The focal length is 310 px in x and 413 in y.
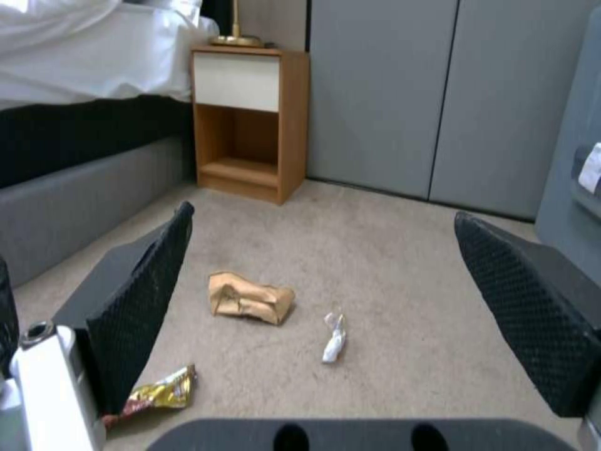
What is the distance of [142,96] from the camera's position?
0.991 m

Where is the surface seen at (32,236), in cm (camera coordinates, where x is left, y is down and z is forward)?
(65.5, 2.0, 73.4)

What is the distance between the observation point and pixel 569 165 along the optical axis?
0.937 m

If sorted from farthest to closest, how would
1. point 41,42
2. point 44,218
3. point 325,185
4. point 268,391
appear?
point 325,185 > point 44,218 > point 41,42 > point 268,391

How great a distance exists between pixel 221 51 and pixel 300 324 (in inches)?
30.32

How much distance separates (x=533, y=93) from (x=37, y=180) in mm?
1513

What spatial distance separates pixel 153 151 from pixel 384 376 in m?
0.936

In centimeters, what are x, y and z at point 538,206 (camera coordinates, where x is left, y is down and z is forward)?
(-90.4, -5.6, 115.2)

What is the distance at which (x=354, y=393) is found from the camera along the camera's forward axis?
0.540m

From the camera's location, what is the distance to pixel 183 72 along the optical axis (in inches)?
42.69

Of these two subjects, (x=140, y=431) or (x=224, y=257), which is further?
(x=224, y=257)

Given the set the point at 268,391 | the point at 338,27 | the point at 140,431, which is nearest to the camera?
the point at 140,431

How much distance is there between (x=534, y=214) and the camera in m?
1.162

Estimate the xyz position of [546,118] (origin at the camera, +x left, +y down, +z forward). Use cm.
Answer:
(-86.4, -28.5, 106.4)

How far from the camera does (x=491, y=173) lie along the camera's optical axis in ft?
3.844

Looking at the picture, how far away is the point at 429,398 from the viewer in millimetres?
539

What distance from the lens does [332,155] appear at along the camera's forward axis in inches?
53.08

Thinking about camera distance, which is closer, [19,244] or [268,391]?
[268,391]

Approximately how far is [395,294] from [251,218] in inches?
20.95

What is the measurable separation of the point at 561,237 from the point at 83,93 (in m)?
1.403

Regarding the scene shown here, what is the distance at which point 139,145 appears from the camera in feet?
3.329

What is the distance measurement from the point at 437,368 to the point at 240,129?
111.4 centimetres

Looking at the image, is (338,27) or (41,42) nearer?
(41,42)
